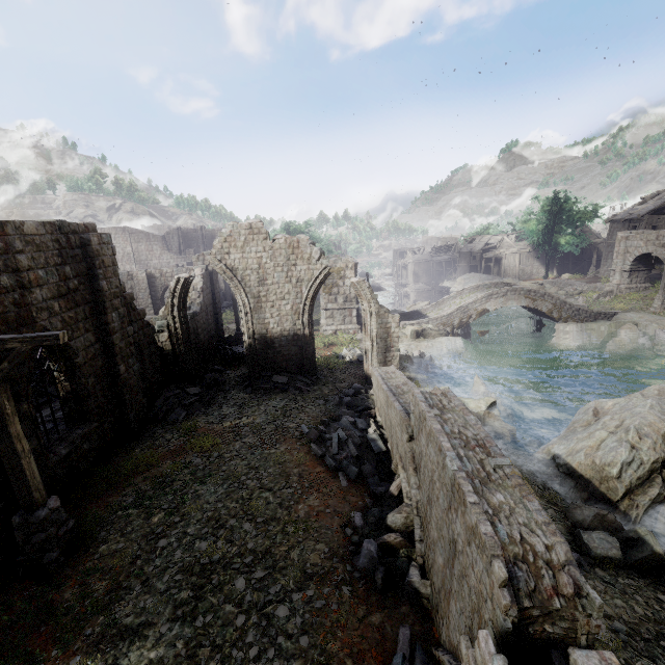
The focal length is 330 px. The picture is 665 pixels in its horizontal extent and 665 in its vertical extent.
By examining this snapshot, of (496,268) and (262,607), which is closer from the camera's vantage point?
(262,607)

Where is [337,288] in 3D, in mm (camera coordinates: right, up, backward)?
(370, 3497, -26328)

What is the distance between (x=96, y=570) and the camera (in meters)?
6.44

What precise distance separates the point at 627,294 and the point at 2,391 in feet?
150

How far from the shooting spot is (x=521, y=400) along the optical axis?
736 inches

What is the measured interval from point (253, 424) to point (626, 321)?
32052 millimetres

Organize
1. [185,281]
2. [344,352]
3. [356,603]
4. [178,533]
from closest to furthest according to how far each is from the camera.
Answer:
1. [356,603]
2. [178,533]
3. [185,281]
4. [344,352]

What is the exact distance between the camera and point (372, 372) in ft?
42.8

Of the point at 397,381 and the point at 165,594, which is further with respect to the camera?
the point at 397,381

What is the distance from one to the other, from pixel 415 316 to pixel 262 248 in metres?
21.4

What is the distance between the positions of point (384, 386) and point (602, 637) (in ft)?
21.6

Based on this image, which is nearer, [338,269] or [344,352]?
[344,352]

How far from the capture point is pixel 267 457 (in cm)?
998

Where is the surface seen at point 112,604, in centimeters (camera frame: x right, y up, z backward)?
(-383, -474, -580)

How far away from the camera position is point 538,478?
34.9 ft

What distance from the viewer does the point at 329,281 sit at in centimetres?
2617

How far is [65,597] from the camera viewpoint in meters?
5.98

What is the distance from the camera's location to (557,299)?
2966 cm

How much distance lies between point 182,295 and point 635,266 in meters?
42.0

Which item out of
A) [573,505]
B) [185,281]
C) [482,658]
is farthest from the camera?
[185,281]

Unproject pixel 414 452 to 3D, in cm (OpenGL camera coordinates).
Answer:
(166, -244, -677)

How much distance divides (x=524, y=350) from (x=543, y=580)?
2858 centimetres

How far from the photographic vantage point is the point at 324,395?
594 inches
